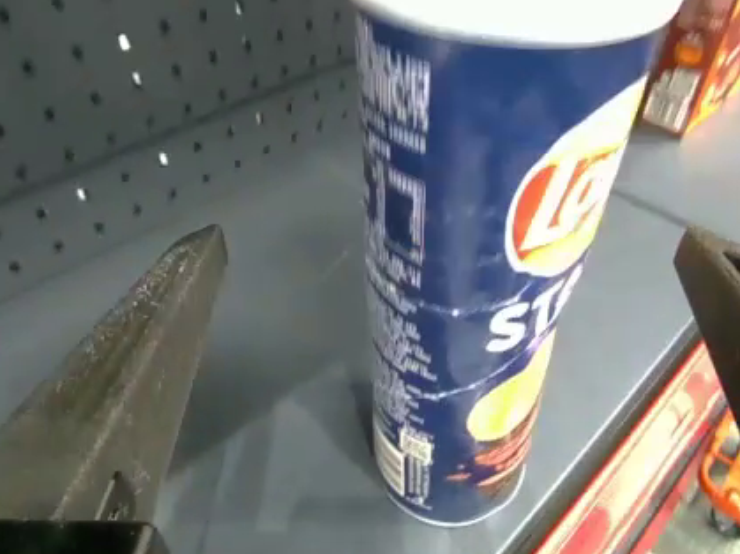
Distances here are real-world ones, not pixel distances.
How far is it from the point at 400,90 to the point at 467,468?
0.14 m

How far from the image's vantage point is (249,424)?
271 mm

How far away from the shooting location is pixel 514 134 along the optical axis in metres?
0.12

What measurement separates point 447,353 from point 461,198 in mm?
53

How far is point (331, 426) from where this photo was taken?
26.9 centimetres

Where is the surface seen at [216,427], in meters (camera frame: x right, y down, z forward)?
(-0.070, 0.069, 0.271)

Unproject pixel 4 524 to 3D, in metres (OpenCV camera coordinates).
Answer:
(-0.039, 0.027, 0.064)

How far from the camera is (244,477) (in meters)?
0.25

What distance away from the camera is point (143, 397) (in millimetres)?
87

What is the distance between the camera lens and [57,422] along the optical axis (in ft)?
0.25

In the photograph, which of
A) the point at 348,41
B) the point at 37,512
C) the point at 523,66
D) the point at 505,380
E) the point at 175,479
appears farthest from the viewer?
the point at 348,41

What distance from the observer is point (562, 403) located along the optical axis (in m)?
0.27

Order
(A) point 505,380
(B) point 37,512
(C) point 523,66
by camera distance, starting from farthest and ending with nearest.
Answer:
1. (A) point 505,380
2. (C) point 523,66
3. (B) point 37,512

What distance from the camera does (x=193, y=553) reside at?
0.23m

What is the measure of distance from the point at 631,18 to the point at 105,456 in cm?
11.7

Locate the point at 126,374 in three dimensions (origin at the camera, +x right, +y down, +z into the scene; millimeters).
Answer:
(-35, 14, 85)

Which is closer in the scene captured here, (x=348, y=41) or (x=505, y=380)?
(x=505, y=380)

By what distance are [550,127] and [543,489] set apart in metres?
0.17

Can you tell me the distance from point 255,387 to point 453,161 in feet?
0.62

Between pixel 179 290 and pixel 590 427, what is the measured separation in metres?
0.22

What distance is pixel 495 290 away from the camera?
0.499 ft

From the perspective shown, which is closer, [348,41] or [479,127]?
[479,127]

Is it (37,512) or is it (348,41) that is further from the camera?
(348,41)
